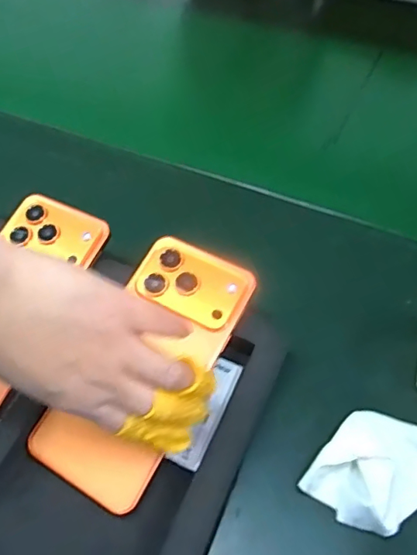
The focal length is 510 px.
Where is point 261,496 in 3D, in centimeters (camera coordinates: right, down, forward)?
(2.9, 12.8, 30.5)

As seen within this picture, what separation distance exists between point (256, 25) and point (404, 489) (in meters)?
0.796

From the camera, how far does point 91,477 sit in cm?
28.8

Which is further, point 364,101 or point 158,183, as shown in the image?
point 364,101

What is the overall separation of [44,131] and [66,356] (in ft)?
1.069

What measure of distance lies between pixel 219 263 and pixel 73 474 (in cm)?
15.7

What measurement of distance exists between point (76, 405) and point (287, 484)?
14.1 cm

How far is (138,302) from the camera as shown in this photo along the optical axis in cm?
24.2

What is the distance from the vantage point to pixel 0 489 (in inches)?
11.27

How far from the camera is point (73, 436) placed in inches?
11.69

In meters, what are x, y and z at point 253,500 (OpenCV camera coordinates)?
(0.025, 0.130, 0.304)

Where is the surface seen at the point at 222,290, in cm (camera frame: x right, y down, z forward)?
(0.7, 0.8, 32.9)

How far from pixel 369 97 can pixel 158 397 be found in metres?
1.272

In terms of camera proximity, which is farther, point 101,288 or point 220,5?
point 220,5

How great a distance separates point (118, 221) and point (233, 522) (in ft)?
0.888

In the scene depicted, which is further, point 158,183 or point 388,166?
point 388,166

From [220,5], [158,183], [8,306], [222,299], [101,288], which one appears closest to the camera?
[8,306]

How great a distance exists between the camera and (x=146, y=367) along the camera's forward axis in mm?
242

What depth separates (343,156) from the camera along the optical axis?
141.7 cm

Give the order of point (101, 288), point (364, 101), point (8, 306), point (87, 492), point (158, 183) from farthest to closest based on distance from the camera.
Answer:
point (364, 101)
point (158, 183)
point (87, 492)
point (101, 288)
point (8, 306)

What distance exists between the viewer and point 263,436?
32.5 centimetres

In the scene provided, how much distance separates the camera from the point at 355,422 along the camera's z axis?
319mm

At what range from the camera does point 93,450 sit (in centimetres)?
29.4
